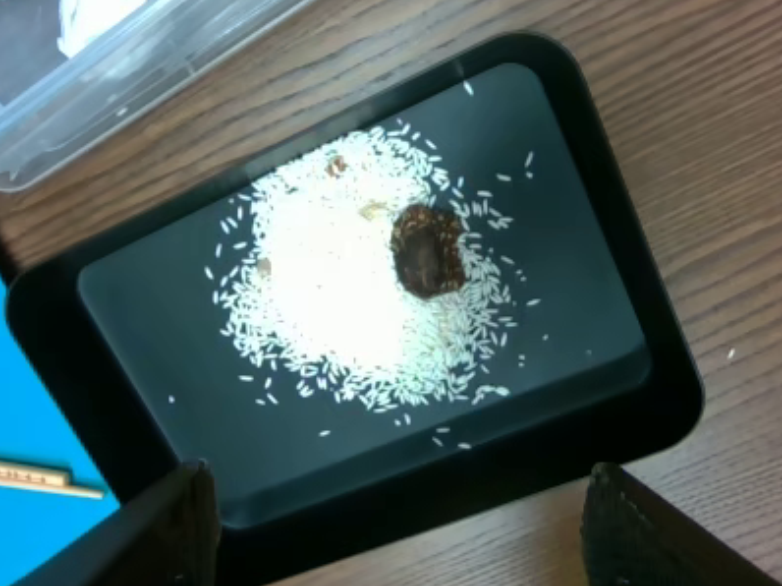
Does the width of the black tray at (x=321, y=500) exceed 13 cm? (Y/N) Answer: Y
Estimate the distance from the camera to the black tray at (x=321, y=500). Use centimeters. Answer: The black tray at (x=321, y=500) appears at a camera distance of 34.3 cm.
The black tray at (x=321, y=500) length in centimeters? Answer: The object referred to as the black tray at (x=321, y=500) is roughly 28.0 cm long.
